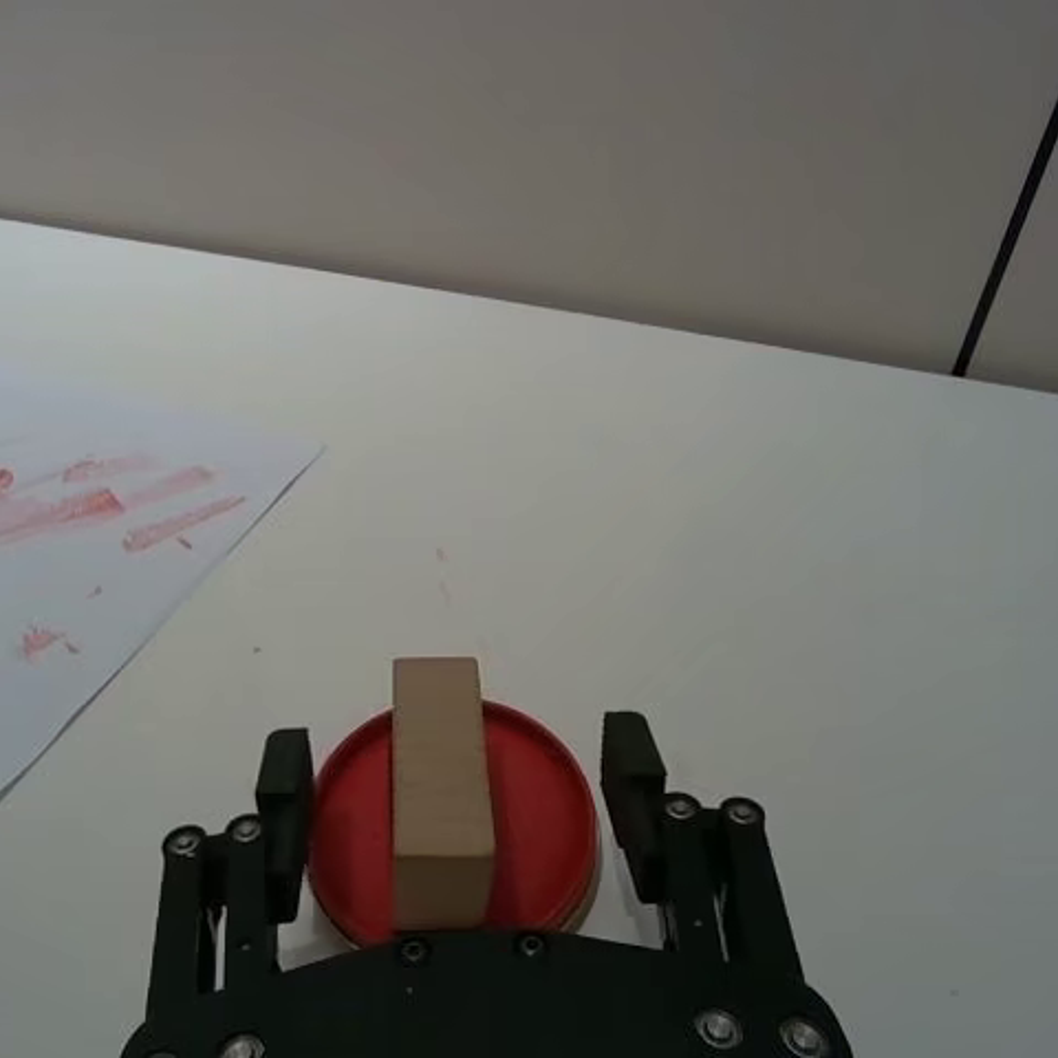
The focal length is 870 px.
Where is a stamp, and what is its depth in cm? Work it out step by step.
Pixel: (441, 823)
Opposite edges: (394, 793), (491, 792)
Span in pixels = sqrt((491 - 394)**2 + (793 - 792)**2) = 97 px
Real span ~ 1.7 cm
Distance from the camera = focal length * real span / span in pixels = 870 * 1.7 / 97 = 15.2 cm
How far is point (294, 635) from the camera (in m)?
0.243
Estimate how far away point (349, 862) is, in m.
0.173
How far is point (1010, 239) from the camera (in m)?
0.293
